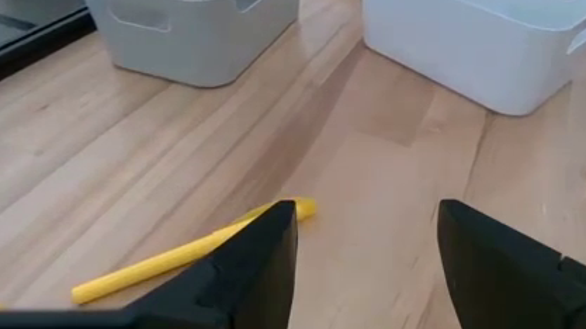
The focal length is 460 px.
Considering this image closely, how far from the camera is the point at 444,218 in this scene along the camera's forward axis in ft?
0.325

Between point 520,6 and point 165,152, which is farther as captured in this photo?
point 520,6

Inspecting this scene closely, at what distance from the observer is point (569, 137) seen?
338 millimetres

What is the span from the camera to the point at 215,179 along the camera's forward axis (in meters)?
0.312

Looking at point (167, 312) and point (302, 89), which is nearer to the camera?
point (167, 312)

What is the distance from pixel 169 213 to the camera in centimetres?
29.1

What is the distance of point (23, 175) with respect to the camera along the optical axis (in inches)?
12.56

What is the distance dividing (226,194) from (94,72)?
0.204 meters

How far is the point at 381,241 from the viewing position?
0.269 meters

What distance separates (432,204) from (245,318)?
243mm

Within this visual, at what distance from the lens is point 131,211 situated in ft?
0.960

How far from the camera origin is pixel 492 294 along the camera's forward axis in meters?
0.077

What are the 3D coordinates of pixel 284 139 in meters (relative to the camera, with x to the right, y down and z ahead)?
(-0.006, -0.018, 0.342)

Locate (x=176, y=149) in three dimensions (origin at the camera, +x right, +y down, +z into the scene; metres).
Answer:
(-0.083, -0.011, 0.336)

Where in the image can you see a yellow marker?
[193,256]

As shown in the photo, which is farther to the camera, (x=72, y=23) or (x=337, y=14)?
(x=337, y=14)

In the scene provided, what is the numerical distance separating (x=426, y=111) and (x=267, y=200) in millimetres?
157

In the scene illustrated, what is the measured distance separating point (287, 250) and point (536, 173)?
27.6 cm
